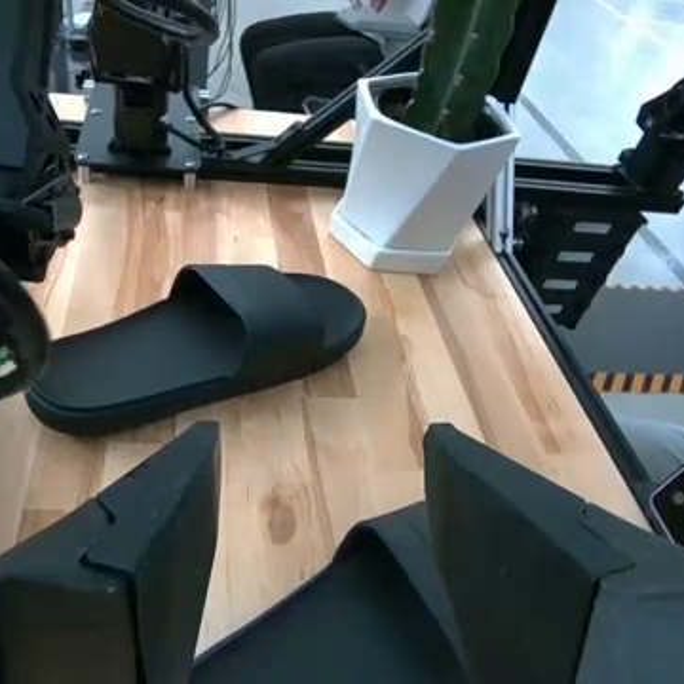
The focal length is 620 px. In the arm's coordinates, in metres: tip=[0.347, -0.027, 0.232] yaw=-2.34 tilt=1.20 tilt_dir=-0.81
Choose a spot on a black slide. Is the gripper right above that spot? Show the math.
Black slide: at (196, 346)
Going straight down, the gripper lands: below the image
Offset right in the image ≈ -0.043 m
Offset up in the image ≈ 0.259 m
Image right, in the arm's axes = (cos(yaw), sin(yaw)) = (cos(-2.34), sin(-2.34)) = (-0.696, -0.718)
Image up, in the arm's axes = (-sin(yaw), cos(yaw)) = (0.718, -0.696)
Move = offset right × image right + offset up × image up = -0.043 × (-0.696, -0.718) + 0.259 × (0.718, -0.696) = (0.216, -0.149) m
Target = tip + move = (0.347, -0.027) + (0.216, -0.149) = (0.563, -0.176) m
Length of the move = √(0.216² + (-0.149)²) = 0.262 m
Lined up (within 0.02 m)? 0.262 ≥ 0.02, so no
